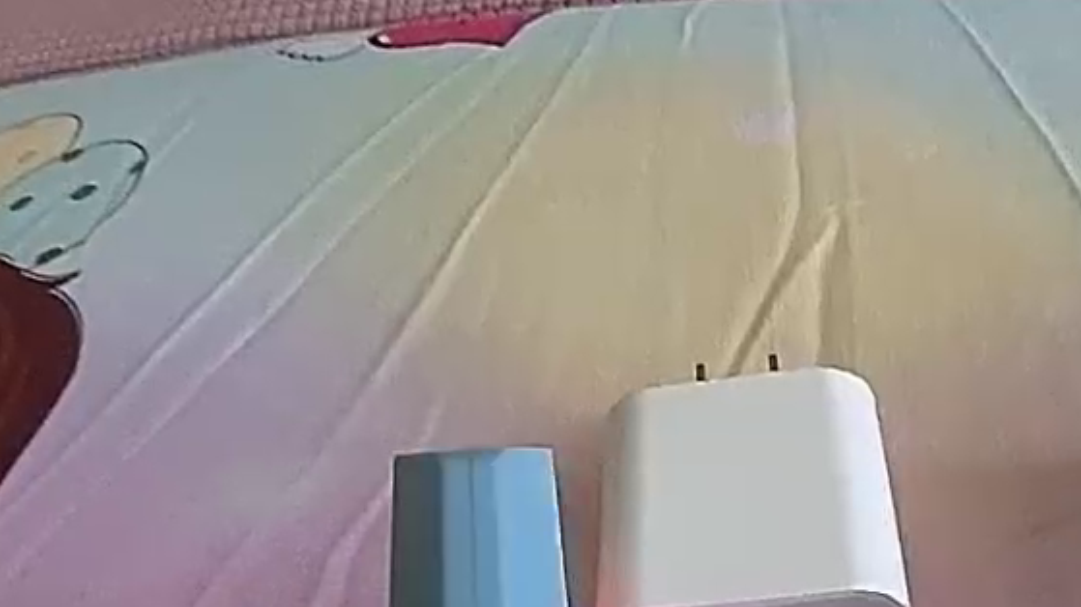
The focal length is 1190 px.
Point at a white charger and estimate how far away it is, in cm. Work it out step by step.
Location: (745, 586)
Opposite edges: (599, 557), (895, 527)
Apparent size = sqrt((895 - 599)^2 + (557 - 527)^2) = 298 px
Actual size: about 4.0 cm
Depth = focal length * actual size / apparent size = 1190 * 4.0 / 298 = 16.0 cm
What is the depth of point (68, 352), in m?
0.262
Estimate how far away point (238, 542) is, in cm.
20.9
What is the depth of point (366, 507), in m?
0.207
